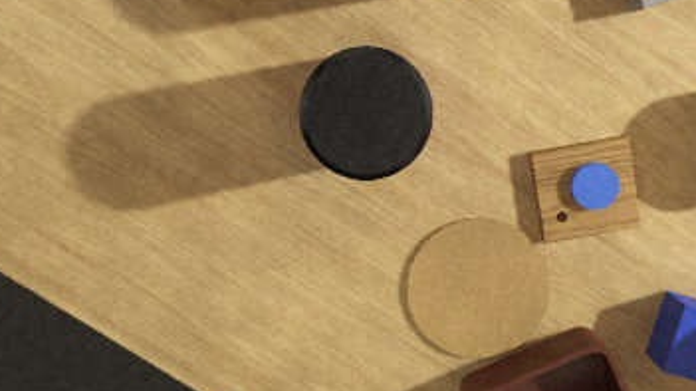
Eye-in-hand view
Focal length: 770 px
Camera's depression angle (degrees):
80
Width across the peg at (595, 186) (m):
0.032
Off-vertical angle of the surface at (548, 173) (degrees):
90
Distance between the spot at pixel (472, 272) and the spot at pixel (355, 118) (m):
0.175
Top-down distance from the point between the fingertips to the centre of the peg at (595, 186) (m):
0.158
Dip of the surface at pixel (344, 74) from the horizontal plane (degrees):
0
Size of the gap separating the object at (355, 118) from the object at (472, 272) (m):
0.063
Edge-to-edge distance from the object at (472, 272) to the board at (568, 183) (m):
0.005
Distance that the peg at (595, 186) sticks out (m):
0.007
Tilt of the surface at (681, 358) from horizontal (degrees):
1
